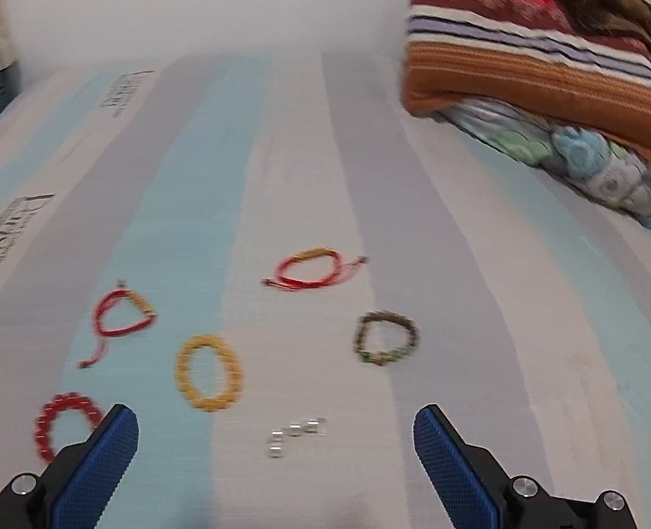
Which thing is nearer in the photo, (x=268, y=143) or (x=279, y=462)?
(x=279, y=462)

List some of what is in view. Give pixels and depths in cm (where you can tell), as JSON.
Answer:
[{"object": "dark bead bracelet", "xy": [386, 339]}, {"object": "pillow", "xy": [540, 65], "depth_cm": 57.1}, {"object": "yellow bead bracelet", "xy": [209, 373]}, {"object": "red bead bracelet", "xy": [66, 421]}]

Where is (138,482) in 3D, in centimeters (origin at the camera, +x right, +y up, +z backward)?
(-13.8, -16.1, -20.8)

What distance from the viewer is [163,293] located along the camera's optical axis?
34.1cm

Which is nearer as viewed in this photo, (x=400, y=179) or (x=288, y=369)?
(x=288, y=369)

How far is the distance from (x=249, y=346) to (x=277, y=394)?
2.08 inches

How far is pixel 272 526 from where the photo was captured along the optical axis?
20.3cm

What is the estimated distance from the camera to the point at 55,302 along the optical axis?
31.3 cm

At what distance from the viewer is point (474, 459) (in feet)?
0.259

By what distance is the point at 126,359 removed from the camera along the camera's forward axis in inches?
11.00

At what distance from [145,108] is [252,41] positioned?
0.464m

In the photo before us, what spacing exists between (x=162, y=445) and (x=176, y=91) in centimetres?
81.8

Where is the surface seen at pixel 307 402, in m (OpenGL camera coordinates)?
(-0.013, -0.110, -0.275)

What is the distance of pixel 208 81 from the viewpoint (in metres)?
0.807

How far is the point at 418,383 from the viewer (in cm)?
29.8

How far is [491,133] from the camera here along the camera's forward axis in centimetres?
73.1

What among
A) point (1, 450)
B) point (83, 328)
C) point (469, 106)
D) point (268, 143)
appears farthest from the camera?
point (469, 106)

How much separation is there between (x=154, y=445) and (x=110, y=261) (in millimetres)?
232
